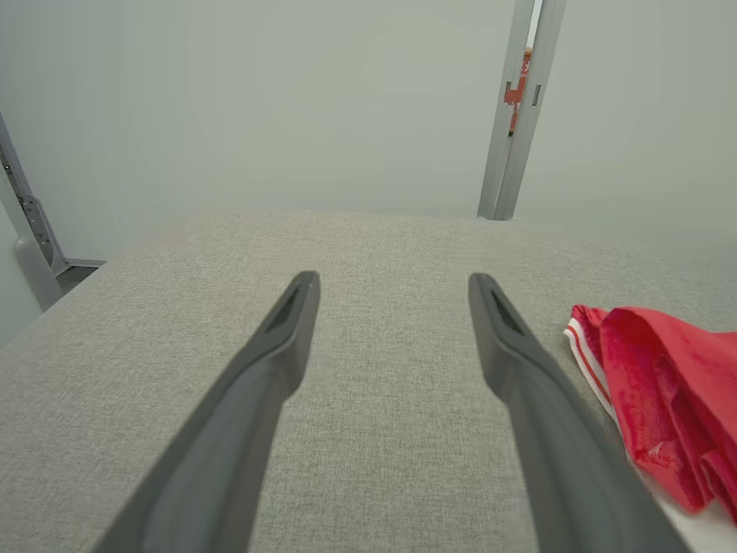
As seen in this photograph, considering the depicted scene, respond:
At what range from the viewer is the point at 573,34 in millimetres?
583

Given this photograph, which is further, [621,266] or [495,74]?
[495,74]

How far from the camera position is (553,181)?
0.73 m

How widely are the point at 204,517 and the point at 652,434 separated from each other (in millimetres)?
227

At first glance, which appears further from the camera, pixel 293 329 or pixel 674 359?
pixel 674 359

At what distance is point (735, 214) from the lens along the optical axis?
72.7cm

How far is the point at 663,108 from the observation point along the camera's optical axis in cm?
63.0

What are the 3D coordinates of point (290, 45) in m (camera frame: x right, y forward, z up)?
(-0.133, 0.626, 0.398)

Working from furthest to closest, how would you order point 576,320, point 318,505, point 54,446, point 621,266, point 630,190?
point 630,190
point 621,266
point 576,320
point 54,446
point 318,505

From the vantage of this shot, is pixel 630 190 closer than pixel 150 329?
No

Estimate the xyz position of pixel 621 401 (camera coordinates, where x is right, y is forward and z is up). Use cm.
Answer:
(14.5, 20.6, -7.2)

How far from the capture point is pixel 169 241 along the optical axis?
0.41 meters

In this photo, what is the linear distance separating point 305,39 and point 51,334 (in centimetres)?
57.5

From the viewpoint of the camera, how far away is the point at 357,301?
0.31 metres

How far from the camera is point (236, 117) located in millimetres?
702

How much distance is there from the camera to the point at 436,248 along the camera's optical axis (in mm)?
384

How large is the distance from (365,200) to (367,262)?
17.61 inches

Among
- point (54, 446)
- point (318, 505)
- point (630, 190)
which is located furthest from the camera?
point (630, 190)

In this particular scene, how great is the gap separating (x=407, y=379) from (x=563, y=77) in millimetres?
646

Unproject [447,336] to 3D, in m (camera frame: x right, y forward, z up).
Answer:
(0.059, 0.273, -0.044)

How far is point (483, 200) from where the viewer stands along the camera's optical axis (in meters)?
0.76

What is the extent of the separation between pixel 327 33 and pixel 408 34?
13.6cm

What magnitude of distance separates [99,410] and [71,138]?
768mm
